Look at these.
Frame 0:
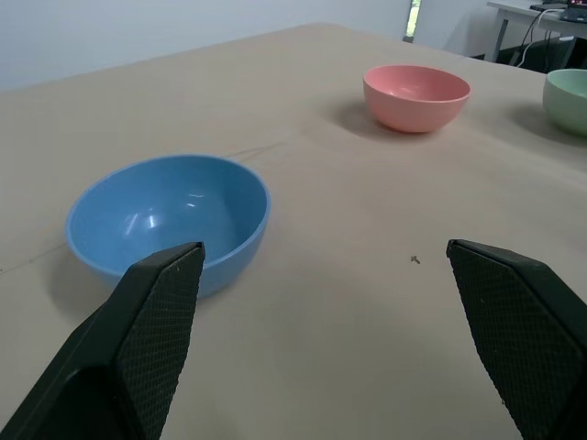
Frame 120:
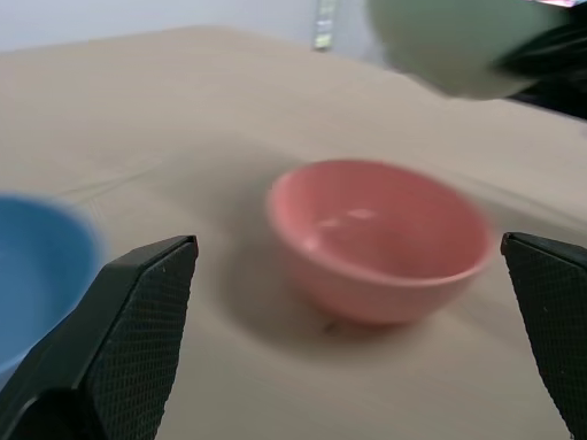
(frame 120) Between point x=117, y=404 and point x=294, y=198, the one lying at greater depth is point x=294, y=198.
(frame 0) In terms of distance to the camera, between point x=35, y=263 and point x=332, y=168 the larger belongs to point x=332, y=168.
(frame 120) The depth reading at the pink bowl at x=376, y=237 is 31.6 cm.
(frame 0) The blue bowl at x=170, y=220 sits 29.6 cm from the camera.
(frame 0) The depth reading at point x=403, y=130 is 43.7 cm.
